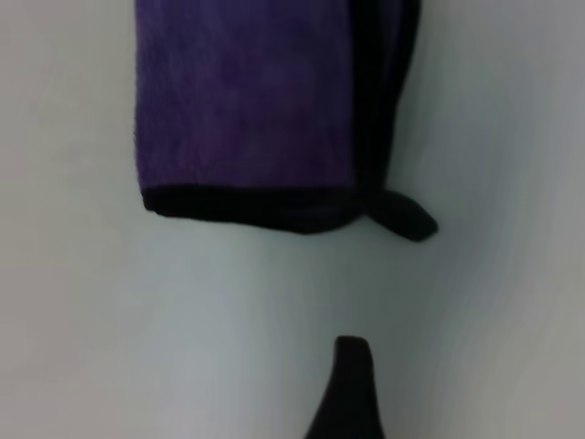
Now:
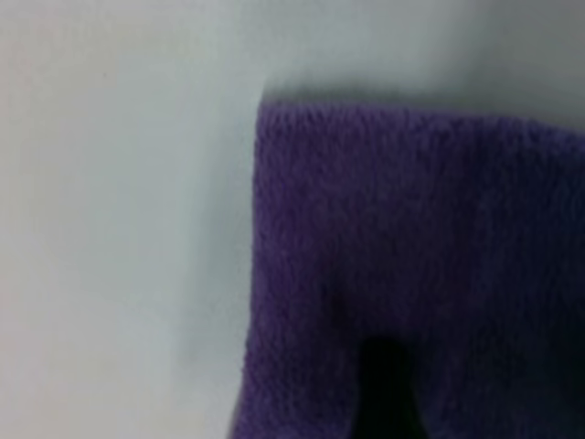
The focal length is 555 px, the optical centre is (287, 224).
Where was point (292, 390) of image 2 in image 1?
[174, 116]
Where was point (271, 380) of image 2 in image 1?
[163, 112]
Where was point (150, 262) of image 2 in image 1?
[95, 56]
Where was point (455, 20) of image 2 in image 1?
out of view
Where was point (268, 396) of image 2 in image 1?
[162, 121]
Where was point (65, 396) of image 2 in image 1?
[52, 143]
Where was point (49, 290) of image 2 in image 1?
[43, 77]
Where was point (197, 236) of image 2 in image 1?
[118, 40]
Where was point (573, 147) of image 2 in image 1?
out of view
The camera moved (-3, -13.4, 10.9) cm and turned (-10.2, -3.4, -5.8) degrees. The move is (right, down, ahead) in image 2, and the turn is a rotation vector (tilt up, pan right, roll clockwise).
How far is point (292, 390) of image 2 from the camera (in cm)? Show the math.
In image 1: (174, 116)
Lens distortion: small
Without the rotation = (174, 116) rotated by (10.2, 3.4, 5.8) degrees = (220, 0)
Parallax in y = 0 - 390 = -390 px
Pixels from centre = 0 - 224 = -224 px
Depth = (focal length · move down - pixels from centre · move ahead) / parallax = (555 · (-13.4) - (-224) · 10.9) / (-390) = (-7437 - (-2441.6)) / (-390) = -4995.4 / (-390) = 12.8 cm
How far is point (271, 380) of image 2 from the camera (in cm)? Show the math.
In image 1: (163, 112)
Lens distortion: small
Without the rotation = (163, 112) rotated by (10.2, 3.4, 5.8) degrees = (209, -5)
Parallax in y = -5 - 380 = -385 px
Pixels from centre = -5 - 224 = -229 px
Depth = (focal length · move down - pixels from centre · move ahead) / parallax = (555 · (-13.4) - (-229) · 10.9) / (-385) = (-7437 - (-2496.1)) / (-385) = -4940.9 / (-385) = 12.8 cm
